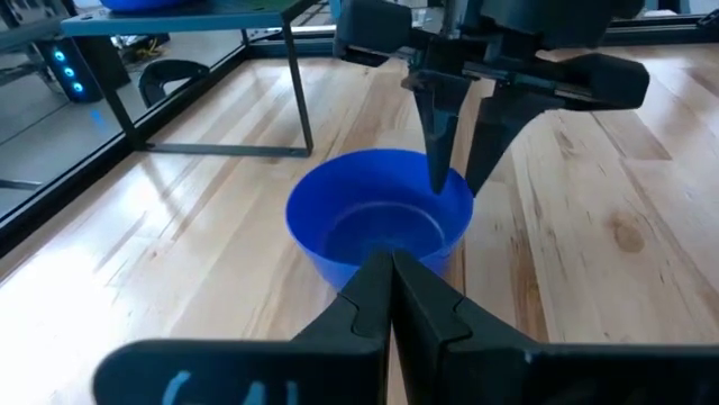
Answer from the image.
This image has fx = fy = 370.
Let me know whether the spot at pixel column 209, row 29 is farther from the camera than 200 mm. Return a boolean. true
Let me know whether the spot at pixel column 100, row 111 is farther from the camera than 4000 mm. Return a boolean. false
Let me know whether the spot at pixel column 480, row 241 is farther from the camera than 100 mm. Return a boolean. true
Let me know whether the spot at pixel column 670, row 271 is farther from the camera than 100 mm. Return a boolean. true
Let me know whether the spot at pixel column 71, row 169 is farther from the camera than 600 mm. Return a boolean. false
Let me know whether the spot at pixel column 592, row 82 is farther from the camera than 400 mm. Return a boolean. false
